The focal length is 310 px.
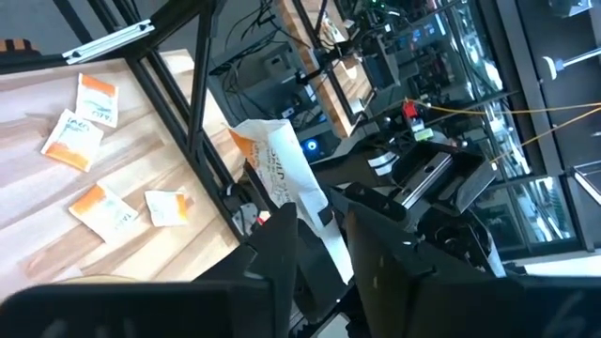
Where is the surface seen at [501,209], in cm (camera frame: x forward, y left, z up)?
(437.7, -293.0, -63.6)

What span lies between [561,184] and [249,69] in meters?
4.37

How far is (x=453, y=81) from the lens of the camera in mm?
4154

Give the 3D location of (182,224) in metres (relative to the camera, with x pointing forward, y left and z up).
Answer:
(0.594, 0.226, -0.115)

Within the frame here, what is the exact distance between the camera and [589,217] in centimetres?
402.3

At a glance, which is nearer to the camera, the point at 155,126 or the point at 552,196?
the point at 155,126

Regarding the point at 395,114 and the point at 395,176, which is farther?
the point at 395,114

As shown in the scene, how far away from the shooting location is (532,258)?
14.428 feet

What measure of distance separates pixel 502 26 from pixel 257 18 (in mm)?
3669

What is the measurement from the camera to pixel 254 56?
2.42m

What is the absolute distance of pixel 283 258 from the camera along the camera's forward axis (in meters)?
0.07

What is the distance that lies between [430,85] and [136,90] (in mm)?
4386

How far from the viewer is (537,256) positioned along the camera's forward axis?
14.355 ft

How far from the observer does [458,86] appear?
4150 millimetres

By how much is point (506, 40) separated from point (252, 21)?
3.71m

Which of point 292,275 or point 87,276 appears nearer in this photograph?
point 292,275

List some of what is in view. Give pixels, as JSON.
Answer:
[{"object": "sachet", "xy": [302, 208]}]

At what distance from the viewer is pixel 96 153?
49.7 cm
